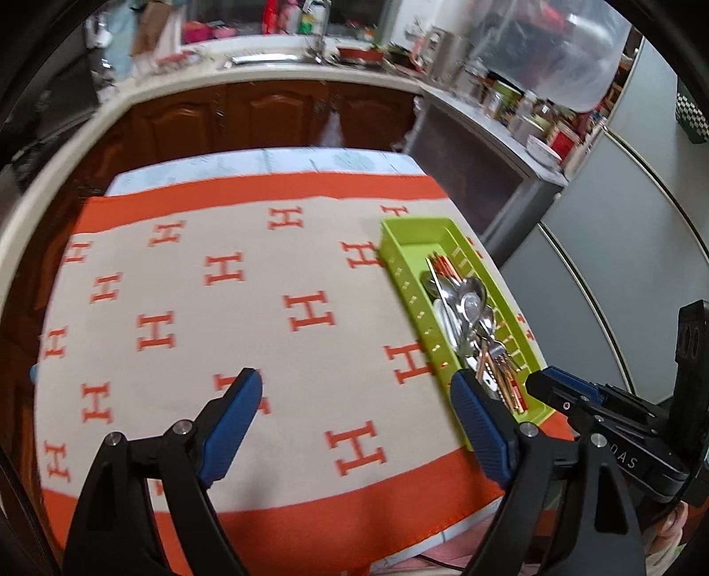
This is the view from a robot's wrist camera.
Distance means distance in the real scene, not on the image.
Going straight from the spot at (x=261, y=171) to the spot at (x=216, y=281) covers 0.25 m.
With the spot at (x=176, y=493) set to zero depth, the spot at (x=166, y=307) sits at 0.21 m.
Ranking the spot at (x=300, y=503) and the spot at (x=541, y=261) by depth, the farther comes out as the spot at (x=541, y=261).
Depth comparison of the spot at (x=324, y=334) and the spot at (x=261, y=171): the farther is the spot at (x=261, y=171).
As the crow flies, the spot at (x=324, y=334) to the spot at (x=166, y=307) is 0.18 m.
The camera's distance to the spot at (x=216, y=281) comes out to 0.29 m.
